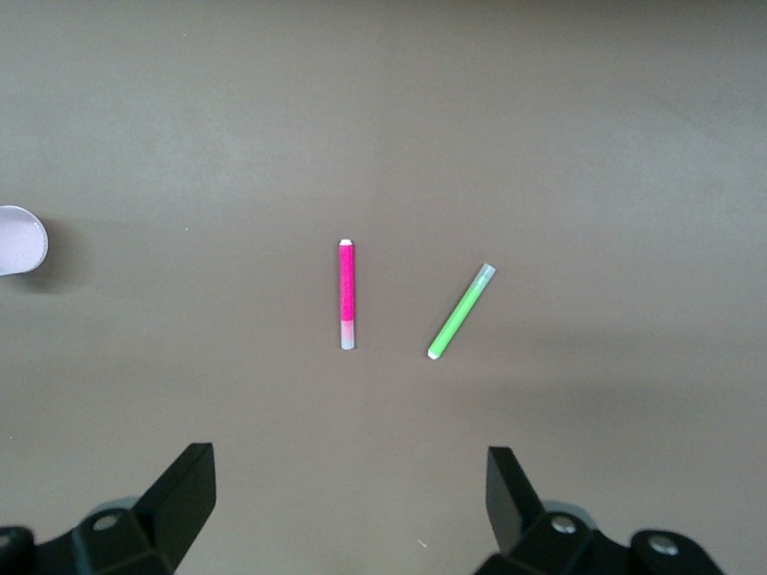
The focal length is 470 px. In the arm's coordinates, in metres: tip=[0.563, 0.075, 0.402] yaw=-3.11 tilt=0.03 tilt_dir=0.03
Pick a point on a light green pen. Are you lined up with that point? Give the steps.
Light green pen: pixel (472, 294)
Where the gripper would land: (384, 299)
Offset right in the image ~ 0.106 m
Offset up in the image ~ 0.008 m
Image right, in the arm's axes = (cos(yaw), sin(yaw)) = (cos(-3.11), sin(-3.11)) = (-1.000, -0.032)
Image up, in the arm's axes = (-sin(yaw), cos(yaw)) = (0.032, -1.000)
Move = offset right * image right + offset up * image up = 0.106 * (-1.000, -0.032) + 0.008 * (0.032, -1.000) = (-0.106, -0.011) m
Goal = tip + move = (0.563, 0.075) + (-0.106, -0.011) = (0.457, 0.064) m
Distance to move = sqrt((-0.106)**2 + (-0.011)**2) = 0.107 m
Lined up (within 0.02 m)? 0.107 >= 0.02, so no
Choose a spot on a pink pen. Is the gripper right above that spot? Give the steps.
Pink pen: pixel (344, 246)
Where the gripper would land: (384, 299)
Offset right in the image ~ -0.045 m
Offset up in the image ~ 0.066 m
Image right, in the arm's axes = (cos(yaw), sin(yaw)) = (cos(-3.11), sin(-3.11)) = (-1.000, -0.032)
Image up, in the arm's axes = (-sin(yaw), cos(yaw)) = (0.032, -1.000)
Move = offset right * image right + offset up * image up = -0.045 * (-1.000, -0.032) + 0.066 * (0.032, -1.000) = (0.047, -0.065) m
Goal = tip + move = (0.563, 0.075) + (0.047, -0.065) = (0.610, 0.010) m
Distance to move = sqrt(0.047**2 + (-0.065)**2) = 0.080 m
Lined up (within 0.02 m)? 0.080 >= 0.02, so no
